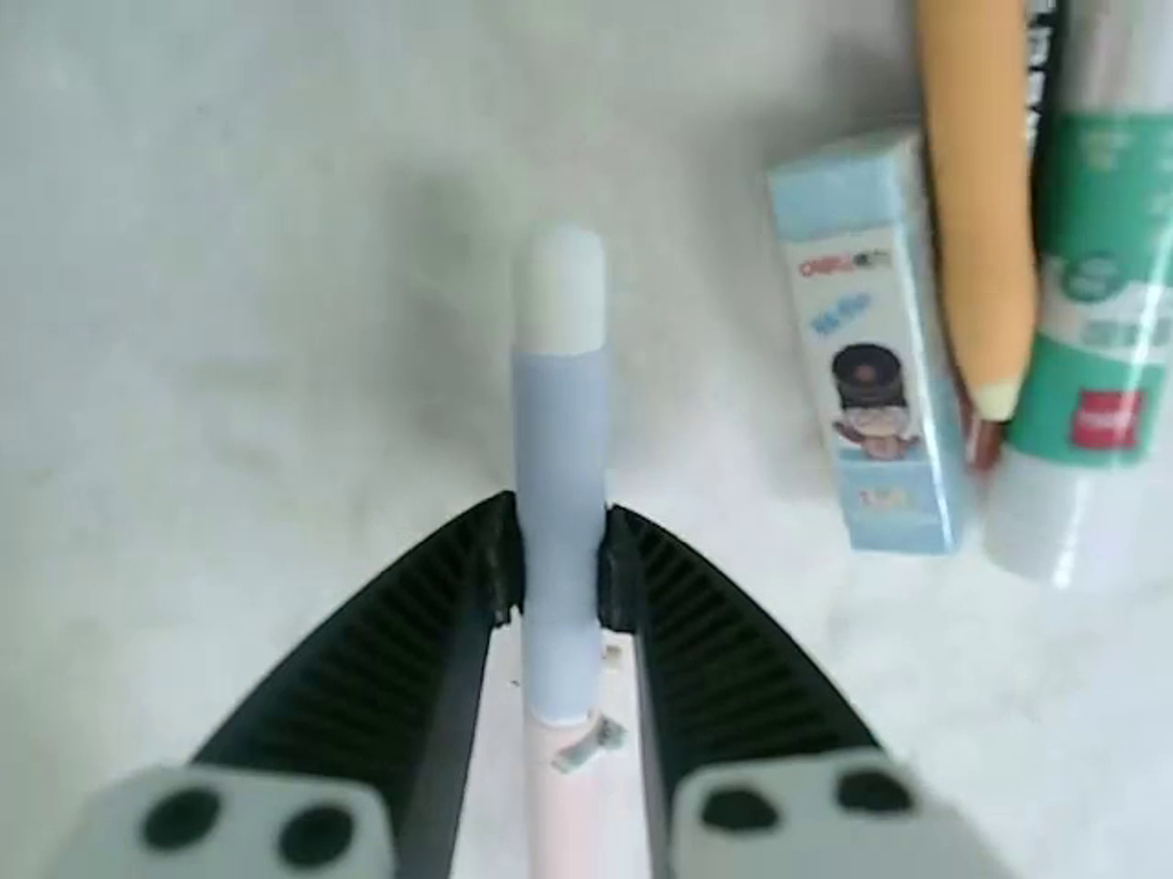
> how far away is the white cap at (x=559, y=273) from the camera in this shot
Measure in m. A rough figure will do. Number only.
0.12
> How long do you think the white cap at (x=559, y=273) is? Measure in m. A rough figure will do. Number only.
0.02
